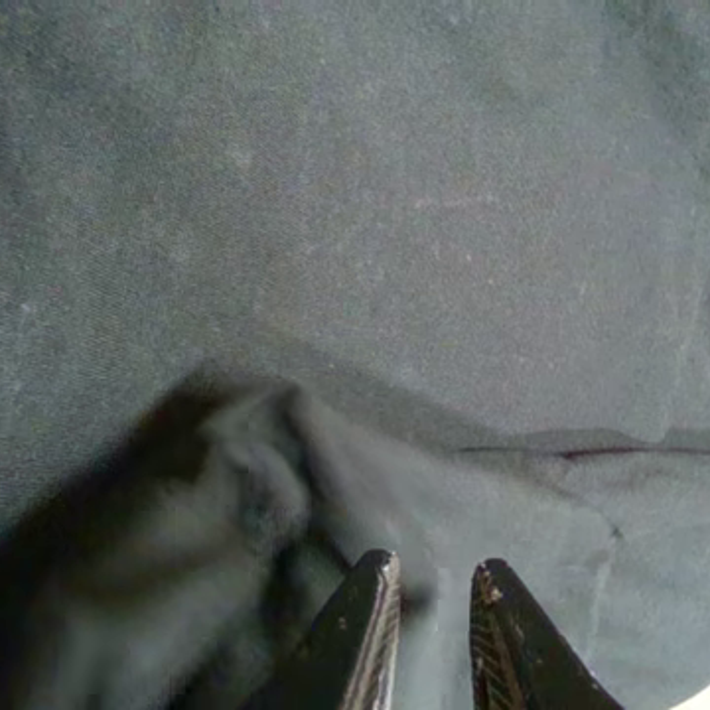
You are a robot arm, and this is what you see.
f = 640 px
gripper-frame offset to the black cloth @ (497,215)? Right by 1.8 cm, up by 2.4 cm, forward by 12.8 cm.
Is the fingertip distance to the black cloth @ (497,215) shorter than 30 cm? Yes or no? Yes.
